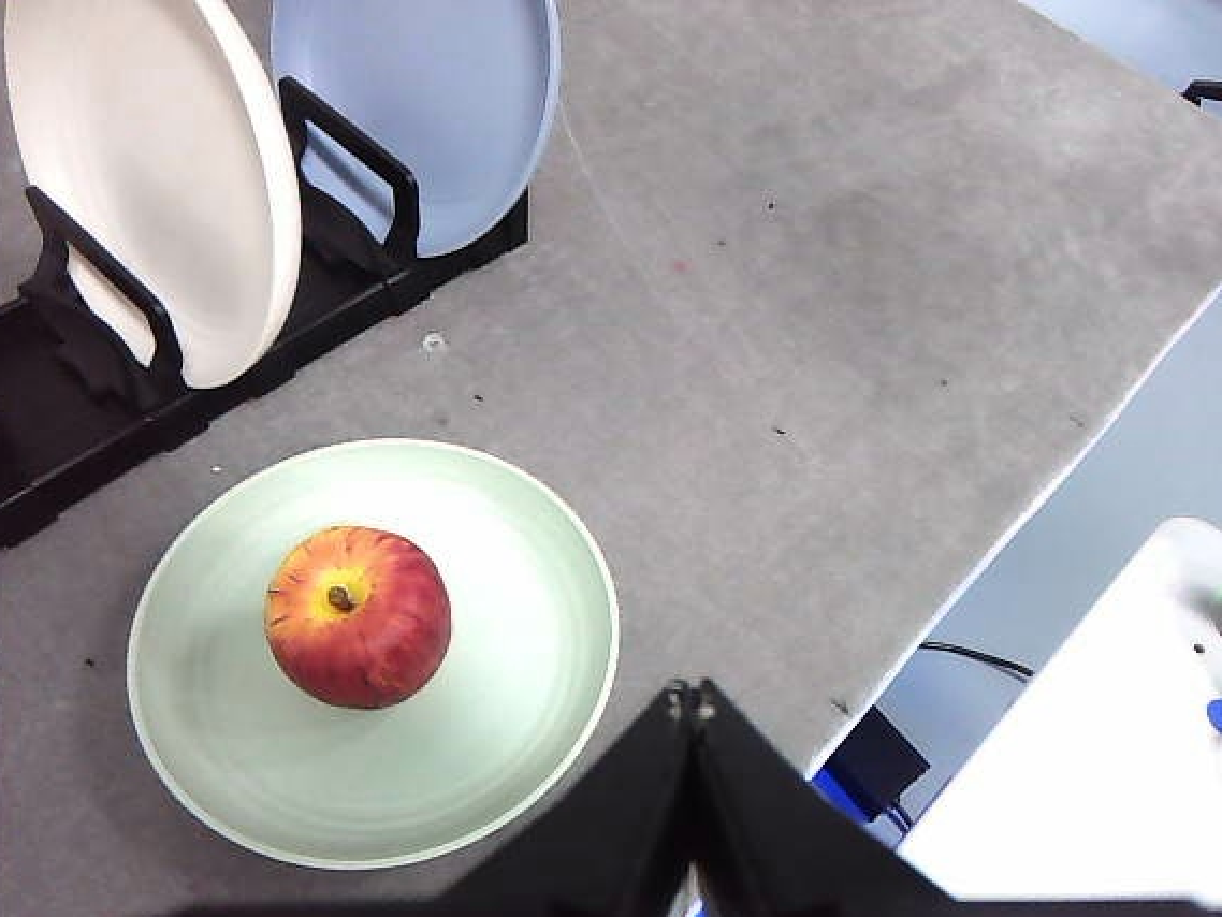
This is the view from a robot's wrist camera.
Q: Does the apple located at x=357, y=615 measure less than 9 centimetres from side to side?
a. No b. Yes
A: b
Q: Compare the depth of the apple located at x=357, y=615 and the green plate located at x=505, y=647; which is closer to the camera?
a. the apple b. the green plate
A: a
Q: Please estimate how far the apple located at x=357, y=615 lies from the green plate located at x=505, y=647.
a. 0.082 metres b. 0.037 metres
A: a
